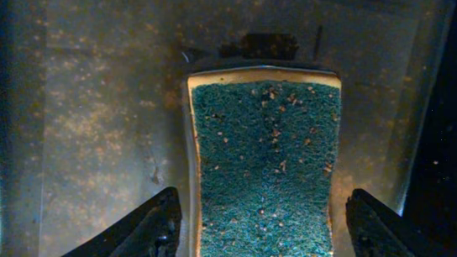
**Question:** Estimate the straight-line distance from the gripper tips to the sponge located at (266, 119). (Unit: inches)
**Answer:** around 1.2 inches

